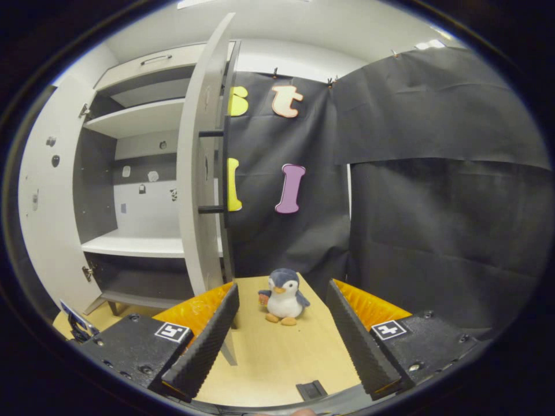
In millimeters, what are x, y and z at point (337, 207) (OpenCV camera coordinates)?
(324, -6, 950)

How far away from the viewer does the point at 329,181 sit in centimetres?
93.1

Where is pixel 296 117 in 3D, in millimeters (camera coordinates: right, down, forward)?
(99, -548, 869)

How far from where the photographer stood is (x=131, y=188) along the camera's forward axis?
0.502 meters

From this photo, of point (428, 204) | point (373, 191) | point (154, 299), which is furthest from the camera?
point (373, 191)

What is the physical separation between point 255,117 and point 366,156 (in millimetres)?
581

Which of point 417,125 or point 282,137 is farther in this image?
point 282,137

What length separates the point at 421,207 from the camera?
54.8 cm

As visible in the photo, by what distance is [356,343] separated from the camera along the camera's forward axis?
6.4 centimetres

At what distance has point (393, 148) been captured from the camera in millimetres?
596

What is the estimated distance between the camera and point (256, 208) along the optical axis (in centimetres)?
87.5

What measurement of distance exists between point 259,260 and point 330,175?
2.063 feet

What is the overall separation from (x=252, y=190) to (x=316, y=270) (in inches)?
24.38

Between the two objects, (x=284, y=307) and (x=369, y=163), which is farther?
(x=369, y=163)

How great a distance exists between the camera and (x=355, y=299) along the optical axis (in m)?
0.105

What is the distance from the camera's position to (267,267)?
3.072ft

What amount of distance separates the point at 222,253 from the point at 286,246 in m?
0.569
